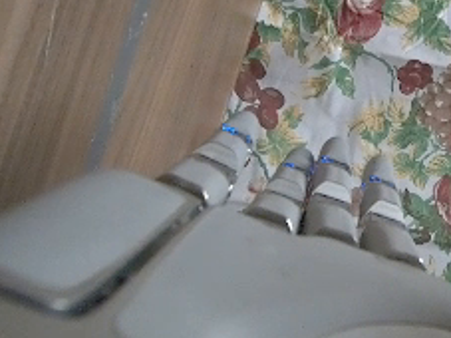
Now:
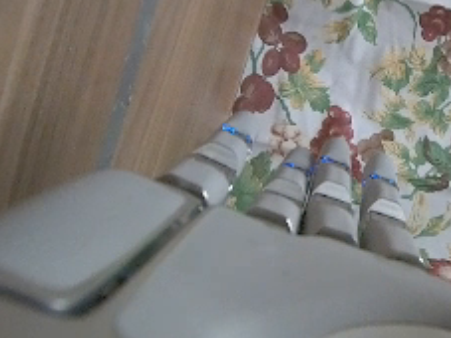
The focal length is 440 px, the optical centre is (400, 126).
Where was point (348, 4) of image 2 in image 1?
[325, 61]
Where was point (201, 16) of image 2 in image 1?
[174, 86]
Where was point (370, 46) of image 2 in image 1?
[348, 100]
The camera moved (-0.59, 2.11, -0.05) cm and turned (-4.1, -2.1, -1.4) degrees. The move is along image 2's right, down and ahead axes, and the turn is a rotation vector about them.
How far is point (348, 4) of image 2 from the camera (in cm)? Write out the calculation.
Same point in image 1: (325, 61)
Lens distortion: small, but non-square pixels can throw off triangulation
Depth by eye ~ 51.2 cm
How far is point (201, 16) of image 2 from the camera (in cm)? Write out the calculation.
Same point in image 1: (174, 86)
Lens distortion: small, but non-square pixels can throw off triangulation
Depth by eye ~ 33.6 cm
